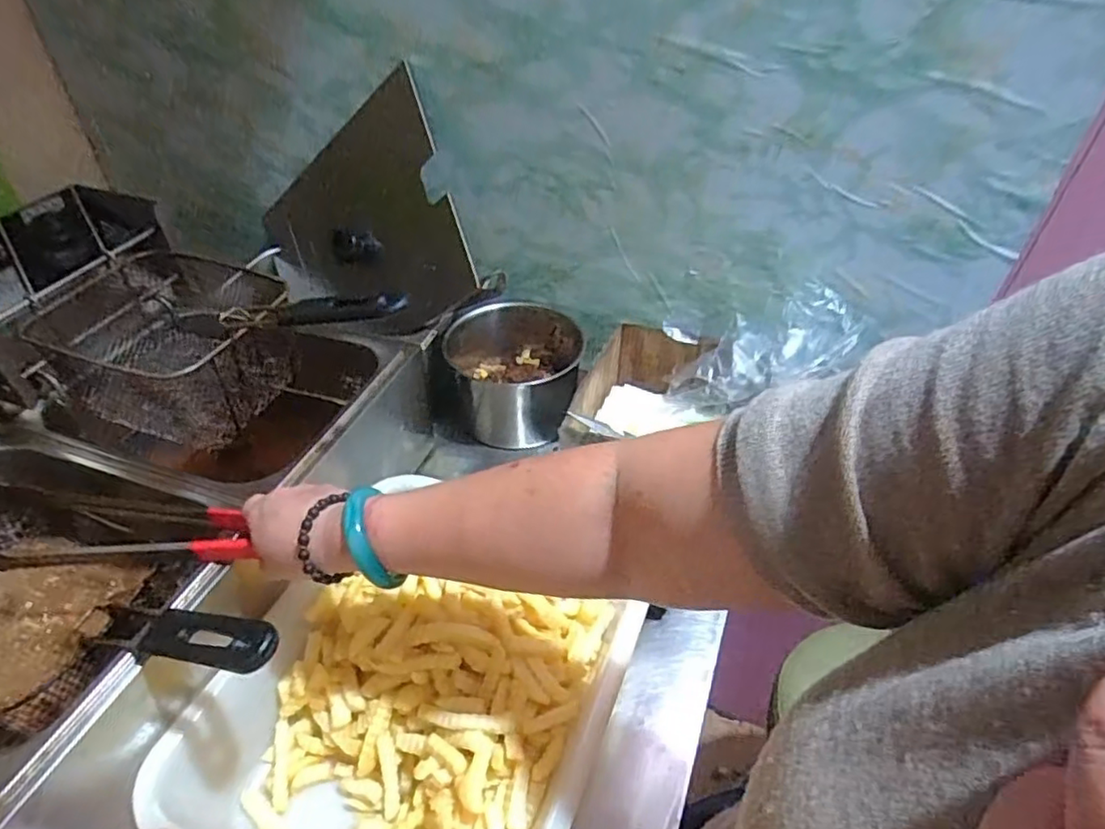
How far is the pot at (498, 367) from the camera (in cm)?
84.8
